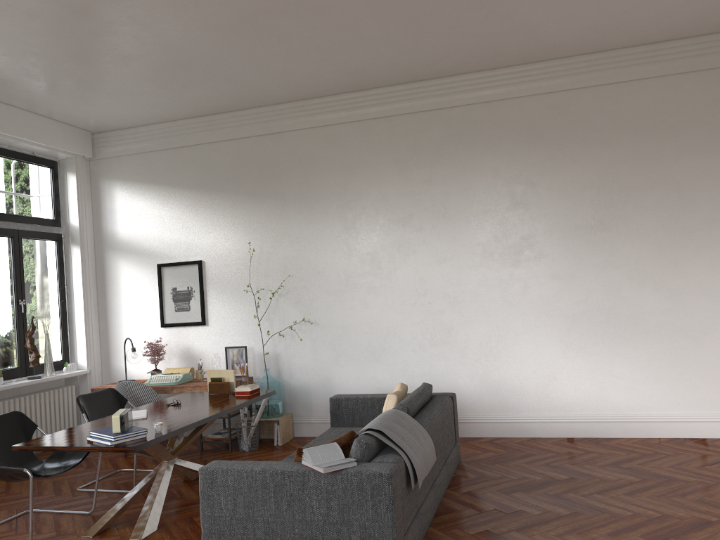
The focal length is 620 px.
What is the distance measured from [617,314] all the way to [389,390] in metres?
2.59

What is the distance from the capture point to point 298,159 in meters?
7.44

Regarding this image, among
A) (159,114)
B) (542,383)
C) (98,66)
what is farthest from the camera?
(159,114)

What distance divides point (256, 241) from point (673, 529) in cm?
528

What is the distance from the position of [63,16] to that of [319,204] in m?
3.29

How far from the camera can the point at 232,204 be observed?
25.3ft

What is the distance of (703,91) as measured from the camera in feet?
20.4

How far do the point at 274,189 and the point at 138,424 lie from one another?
140 inches

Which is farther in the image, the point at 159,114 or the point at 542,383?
the point at 159,114

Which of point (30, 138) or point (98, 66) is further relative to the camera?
point (30, 138)

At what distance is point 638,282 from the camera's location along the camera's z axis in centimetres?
638

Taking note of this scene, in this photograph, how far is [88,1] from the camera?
473cm

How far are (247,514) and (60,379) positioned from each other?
5.07 metres

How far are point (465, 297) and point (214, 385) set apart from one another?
9.27 ft

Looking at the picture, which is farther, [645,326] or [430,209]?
[430,209]

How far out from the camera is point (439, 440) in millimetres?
5015

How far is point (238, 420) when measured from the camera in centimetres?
767

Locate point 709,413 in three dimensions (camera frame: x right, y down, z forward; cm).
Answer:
(348, 129, 620)

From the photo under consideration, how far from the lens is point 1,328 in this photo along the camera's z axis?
7125 millimetres

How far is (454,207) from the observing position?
692cm

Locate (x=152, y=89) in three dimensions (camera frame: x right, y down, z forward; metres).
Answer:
(-2.24, -2.09, 6.73)

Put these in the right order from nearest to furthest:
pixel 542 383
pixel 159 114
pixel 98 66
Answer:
pixel 98 66
pixel 542 383
pixel 159 114

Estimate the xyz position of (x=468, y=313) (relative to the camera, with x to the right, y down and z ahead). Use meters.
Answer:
(1.20, 0.33, 6.88)
